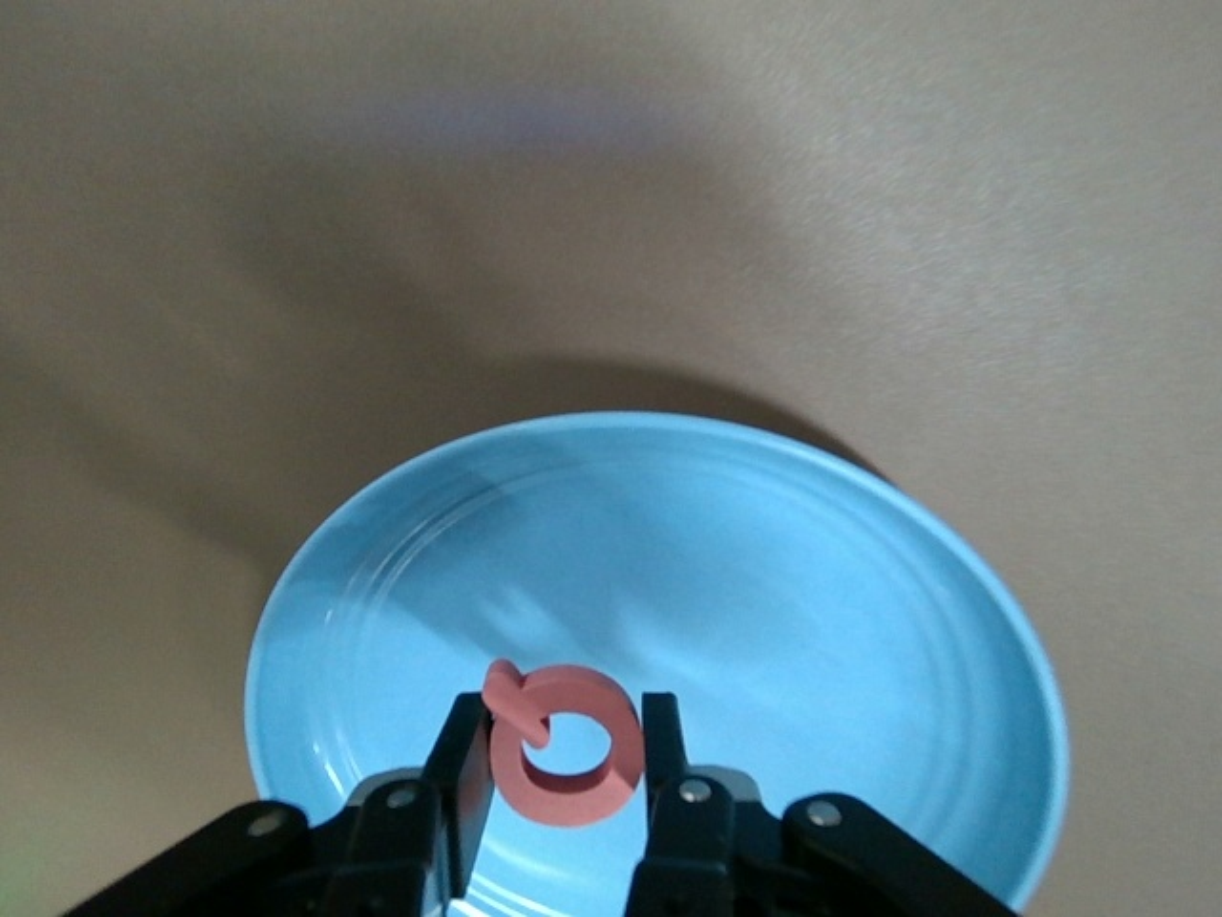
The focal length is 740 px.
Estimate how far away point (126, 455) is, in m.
0.19
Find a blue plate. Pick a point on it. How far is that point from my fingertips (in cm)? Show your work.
Where the fingertips would meet: at (566, 730), depth ≈ 16.4 cm
Blue plate: at (711, 562), depth ≈ 17.4 cm
Forward = object depth - fingertip depth = 17.4 - 16.4 = 1.0 cm
Right of the fingertips ≈ 3.3 cm
Down from the fingertips ≈ -3.6 cm
Total distance = sqrt(forward^2 + right^2 + down^2) = sqrt(1.0^2 + 3.3^2 + (-3.6)^2) = 5.0 cm
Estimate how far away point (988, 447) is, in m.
0.16
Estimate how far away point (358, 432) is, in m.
0.18
